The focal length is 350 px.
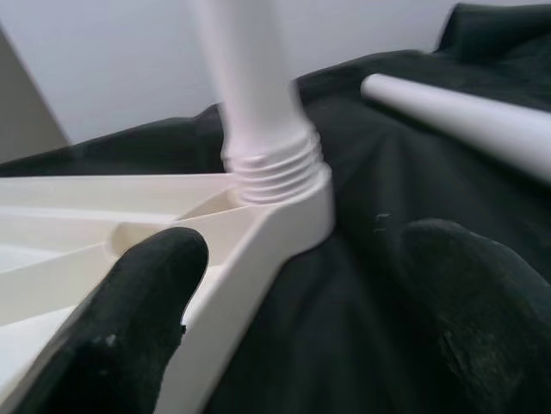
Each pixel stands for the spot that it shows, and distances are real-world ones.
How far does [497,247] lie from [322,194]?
108mm

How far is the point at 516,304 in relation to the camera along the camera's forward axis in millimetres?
62

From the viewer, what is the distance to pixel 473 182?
0.172 meters

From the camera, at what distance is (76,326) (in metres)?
0.058

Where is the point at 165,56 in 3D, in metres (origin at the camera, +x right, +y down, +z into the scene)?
(-0.138, -0.182, 0.442)

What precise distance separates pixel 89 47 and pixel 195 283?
0.457 m

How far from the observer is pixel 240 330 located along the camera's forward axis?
0.476 ft

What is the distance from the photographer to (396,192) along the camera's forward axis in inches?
6.86

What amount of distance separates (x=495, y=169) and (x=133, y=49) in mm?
427

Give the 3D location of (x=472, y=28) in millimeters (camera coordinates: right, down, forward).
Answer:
(204, -176, 359)

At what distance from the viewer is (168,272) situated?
75 millimetres

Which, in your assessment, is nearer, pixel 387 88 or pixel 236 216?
pixel 236 216

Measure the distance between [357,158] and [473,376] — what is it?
15.5cm

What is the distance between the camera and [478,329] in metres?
0.071

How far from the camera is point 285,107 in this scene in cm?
16.3

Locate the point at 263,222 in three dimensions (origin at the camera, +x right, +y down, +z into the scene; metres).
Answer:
(-0.005, 0.010, 0.159)

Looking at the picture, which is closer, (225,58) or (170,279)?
(170,279)

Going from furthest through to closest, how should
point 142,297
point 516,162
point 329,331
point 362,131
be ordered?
1. point 362,131
2. point 516,162
3. point 329,331
4. point 142,297

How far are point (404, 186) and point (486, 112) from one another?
5.9 centimetres

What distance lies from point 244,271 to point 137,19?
401 millimetres

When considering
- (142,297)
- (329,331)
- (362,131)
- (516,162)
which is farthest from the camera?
(362,131)

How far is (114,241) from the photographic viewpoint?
18.5 cm

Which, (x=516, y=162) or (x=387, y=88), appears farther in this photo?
(x=387, y=88)
